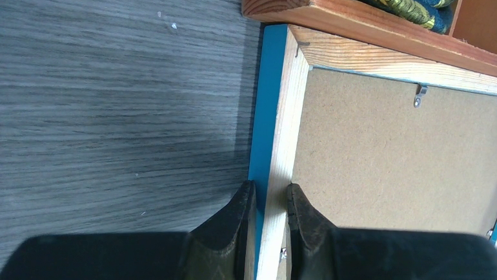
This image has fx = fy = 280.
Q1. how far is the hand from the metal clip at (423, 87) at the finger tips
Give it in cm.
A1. ~13.6 cm.

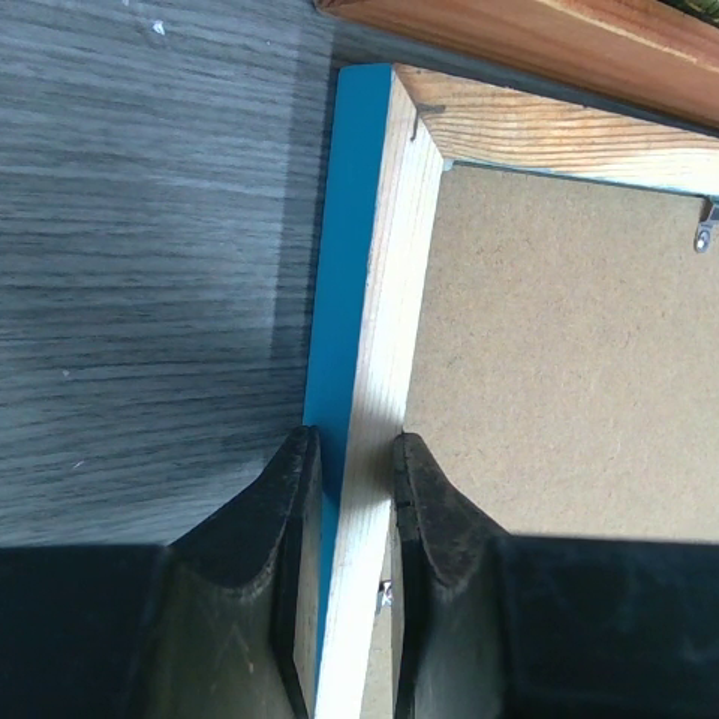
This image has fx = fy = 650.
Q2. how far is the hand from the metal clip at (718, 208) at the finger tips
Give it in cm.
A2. ~13.8 cm.

